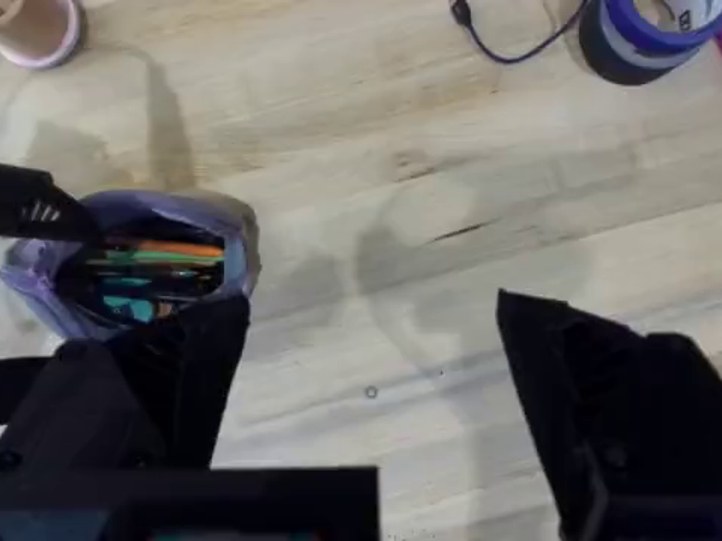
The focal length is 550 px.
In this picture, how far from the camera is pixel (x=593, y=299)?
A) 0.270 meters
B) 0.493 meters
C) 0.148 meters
B
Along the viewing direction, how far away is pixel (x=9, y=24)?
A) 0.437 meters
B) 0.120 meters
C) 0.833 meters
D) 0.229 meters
A
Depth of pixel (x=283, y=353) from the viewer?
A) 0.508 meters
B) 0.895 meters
A
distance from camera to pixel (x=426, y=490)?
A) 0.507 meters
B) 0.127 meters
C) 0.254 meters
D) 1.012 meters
A
